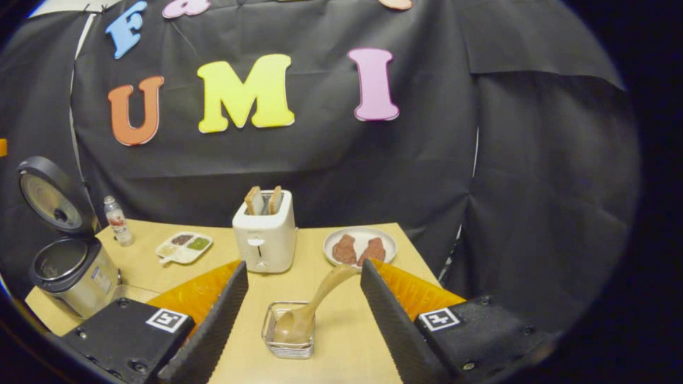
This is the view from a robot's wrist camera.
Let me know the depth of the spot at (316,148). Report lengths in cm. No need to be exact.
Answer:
Around 78 centimeters.
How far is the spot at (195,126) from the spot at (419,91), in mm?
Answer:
Around 868 millimeters.
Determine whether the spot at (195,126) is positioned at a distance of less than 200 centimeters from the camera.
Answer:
yep
